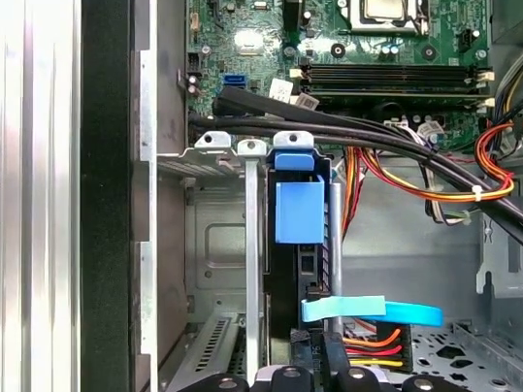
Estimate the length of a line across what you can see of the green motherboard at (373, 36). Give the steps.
True span ≈ 24.6 cm
Edges: (186, 36), (486, 36)
Span in pixels = 486 - 186 = 300 px
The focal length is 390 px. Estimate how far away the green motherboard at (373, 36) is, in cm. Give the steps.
Depth = focal length × true span / span in pixels = 390 × 24.6 / 300 = 32.0 cm
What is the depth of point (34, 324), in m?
0.311
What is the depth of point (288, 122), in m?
0.234
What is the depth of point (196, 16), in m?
0.303
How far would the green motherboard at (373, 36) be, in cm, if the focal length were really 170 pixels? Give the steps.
Depth = focal length × true span / span in pixels = 170 × 24.6 / 300 = 13.9 cm
